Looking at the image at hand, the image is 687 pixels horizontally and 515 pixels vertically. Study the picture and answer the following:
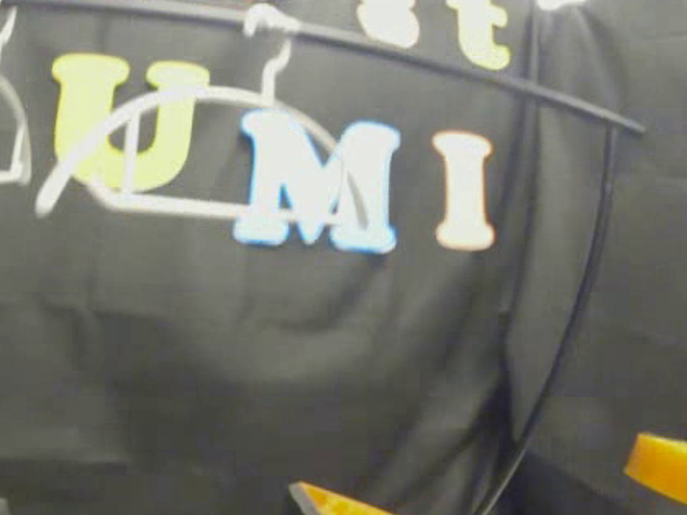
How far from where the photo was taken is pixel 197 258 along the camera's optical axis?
1035 mm

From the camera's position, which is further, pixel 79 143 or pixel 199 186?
pixel 199 186

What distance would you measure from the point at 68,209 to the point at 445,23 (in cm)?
109.5

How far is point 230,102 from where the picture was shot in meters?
1.082

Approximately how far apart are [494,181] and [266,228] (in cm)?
64.8

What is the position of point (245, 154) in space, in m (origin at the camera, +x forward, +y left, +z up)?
(1.099, 0.207, 0.251)

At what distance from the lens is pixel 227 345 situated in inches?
41.40

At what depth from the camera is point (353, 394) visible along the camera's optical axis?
3.918 feet

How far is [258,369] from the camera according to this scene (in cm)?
107.6

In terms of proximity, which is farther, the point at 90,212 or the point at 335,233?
the point at 335,233

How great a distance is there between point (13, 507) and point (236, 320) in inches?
28.04

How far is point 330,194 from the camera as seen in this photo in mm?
1161

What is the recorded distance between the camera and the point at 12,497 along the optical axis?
878 millimetres

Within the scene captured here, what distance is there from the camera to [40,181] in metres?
0.885

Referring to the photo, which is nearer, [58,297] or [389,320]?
[58,297]

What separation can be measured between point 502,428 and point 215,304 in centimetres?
94.1

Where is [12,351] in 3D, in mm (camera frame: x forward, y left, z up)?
(866, 637, -227)
